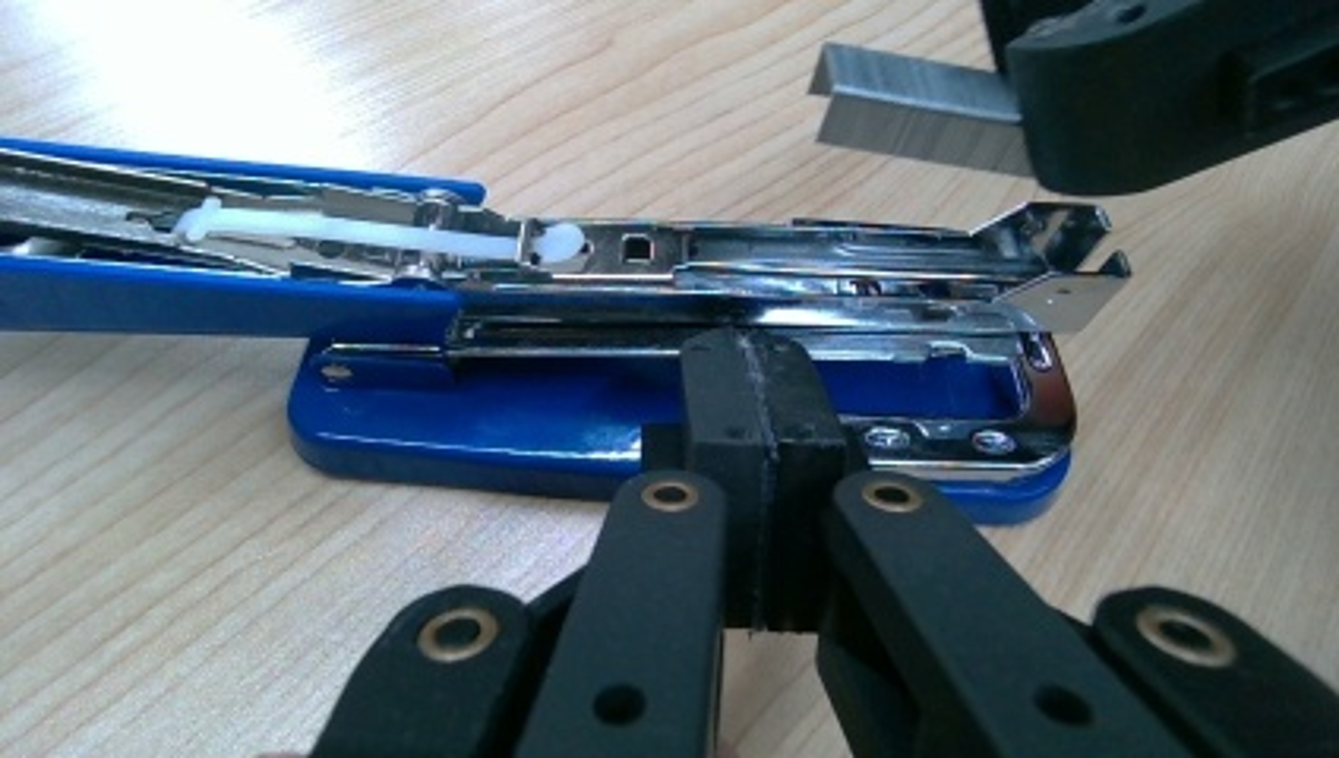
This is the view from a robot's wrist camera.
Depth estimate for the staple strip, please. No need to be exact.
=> 9 cm
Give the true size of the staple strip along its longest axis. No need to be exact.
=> 3 cm
